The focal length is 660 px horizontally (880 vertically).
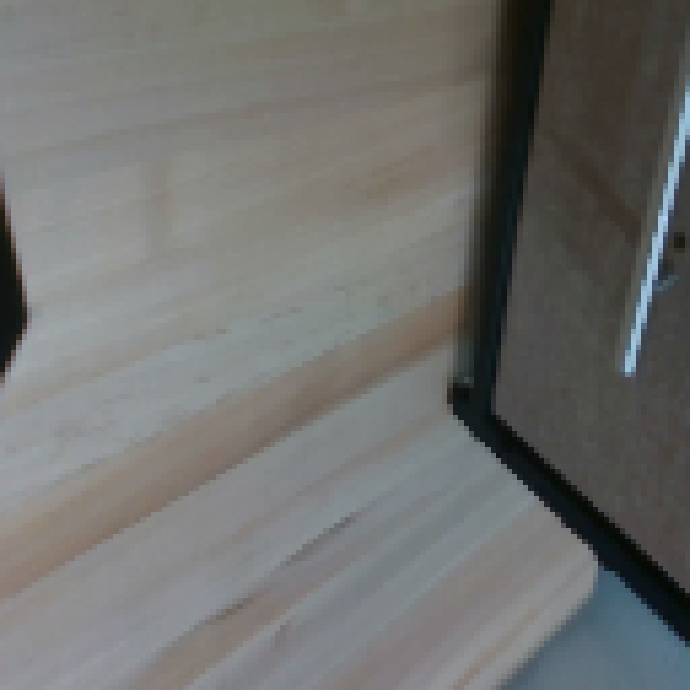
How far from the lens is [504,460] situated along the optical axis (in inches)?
18.62

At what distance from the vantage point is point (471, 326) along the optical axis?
0.49 meters

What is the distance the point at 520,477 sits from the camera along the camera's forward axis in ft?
1.52

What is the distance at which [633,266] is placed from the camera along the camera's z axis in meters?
0.37

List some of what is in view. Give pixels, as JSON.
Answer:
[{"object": "silver bar handle", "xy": [654, 256]}]

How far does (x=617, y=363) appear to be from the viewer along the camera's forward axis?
15.03 inches
